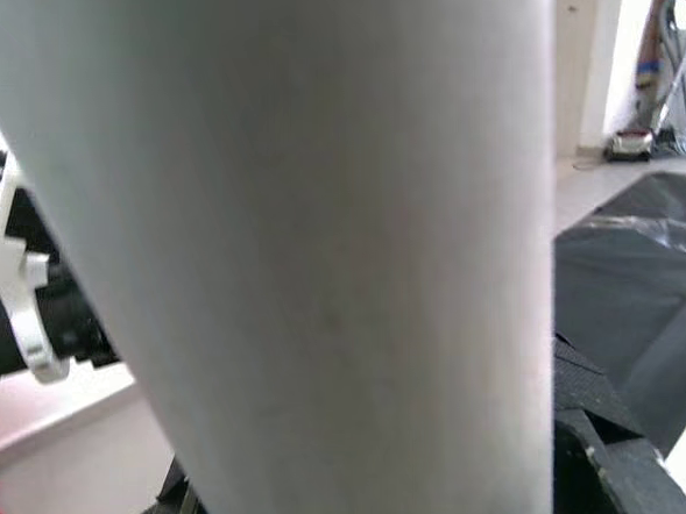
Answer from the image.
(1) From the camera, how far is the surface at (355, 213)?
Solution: 4.6 cm
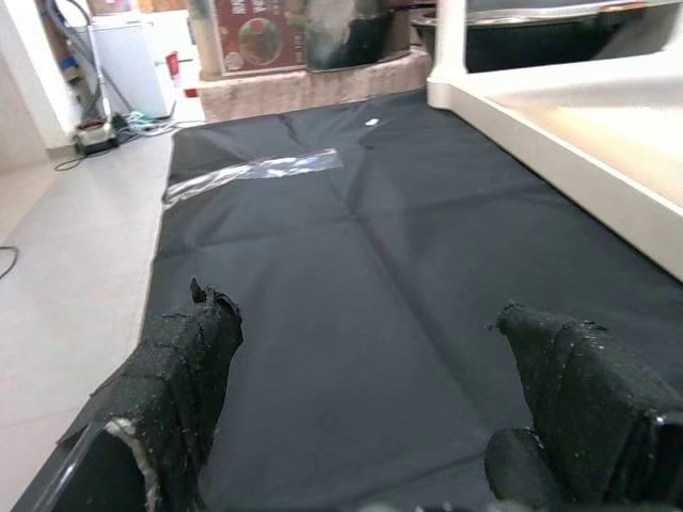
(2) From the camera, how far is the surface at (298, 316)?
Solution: 25.0 cm
